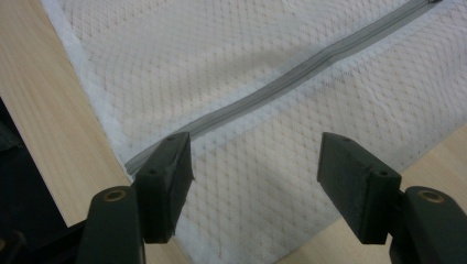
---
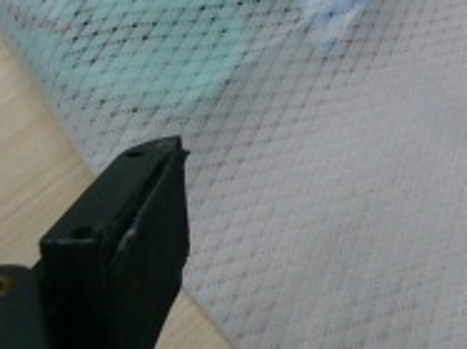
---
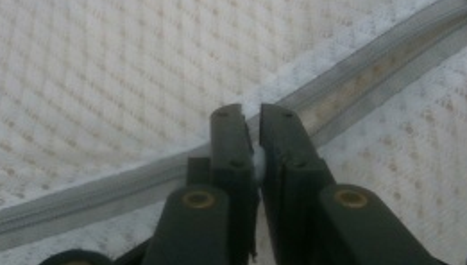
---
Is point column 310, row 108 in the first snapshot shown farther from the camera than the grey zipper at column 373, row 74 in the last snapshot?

Yes

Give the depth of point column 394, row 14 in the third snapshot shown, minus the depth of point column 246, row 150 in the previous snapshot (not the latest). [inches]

-3.1

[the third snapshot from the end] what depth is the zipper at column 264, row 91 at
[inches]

6.3

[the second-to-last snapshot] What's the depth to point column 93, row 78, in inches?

9.0

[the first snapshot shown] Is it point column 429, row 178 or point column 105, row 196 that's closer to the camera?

point column 105, row 196

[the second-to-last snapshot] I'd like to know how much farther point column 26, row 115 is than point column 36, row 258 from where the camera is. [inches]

1.2

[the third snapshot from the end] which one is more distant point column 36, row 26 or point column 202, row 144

point column 36, row 26

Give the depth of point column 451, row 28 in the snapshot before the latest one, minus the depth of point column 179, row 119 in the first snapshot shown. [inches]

2.7

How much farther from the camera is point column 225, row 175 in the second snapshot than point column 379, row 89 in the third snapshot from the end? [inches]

1.6

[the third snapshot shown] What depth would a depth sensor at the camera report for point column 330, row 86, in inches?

4.7

